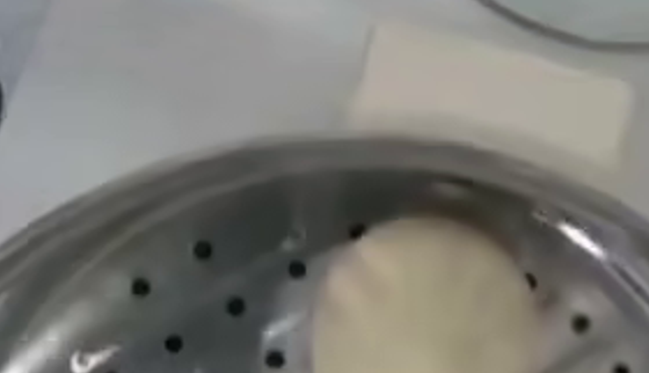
> Could you figure out which of the point at column 54, row 42 and the point at column 124, row 318 is farther away?
point at column 54, row 42
> How far does the point at column 392, row 360 lie from the point of view of this shot, in millimeters? Roughly is fine. Leave out the unit.
232
> Distance of the point at column 223, row 225 from the lens, in millimeters? Roughly is fine. Leave out the unit.
262
> Looking at this photo, what's the depth of the point at column 253, row 35, in millimeters? Roughly is fine. Leave out the unit.
418
